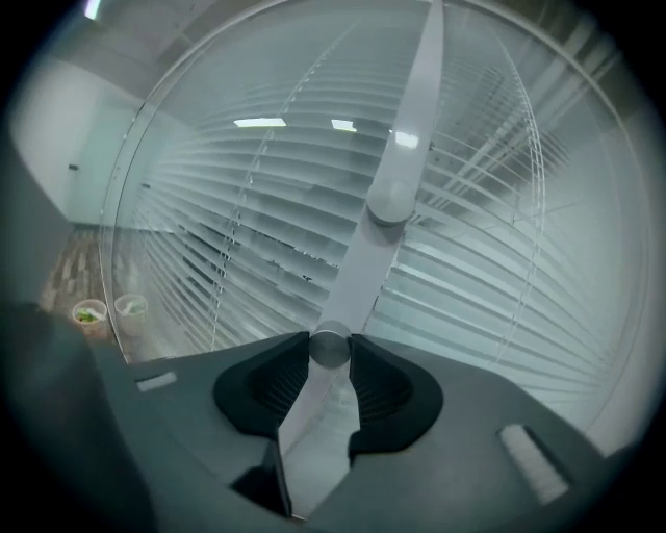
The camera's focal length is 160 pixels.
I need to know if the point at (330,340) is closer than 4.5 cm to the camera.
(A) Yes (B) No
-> B
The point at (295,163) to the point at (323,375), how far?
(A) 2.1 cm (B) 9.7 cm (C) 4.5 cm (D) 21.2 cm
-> D
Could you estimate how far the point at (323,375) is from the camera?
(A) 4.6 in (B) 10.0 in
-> A
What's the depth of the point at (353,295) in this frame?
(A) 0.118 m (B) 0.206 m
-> A
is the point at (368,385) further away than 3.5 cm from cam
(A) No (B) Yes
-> B
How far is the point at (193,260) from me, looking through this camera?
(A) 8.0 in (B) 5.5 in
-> A
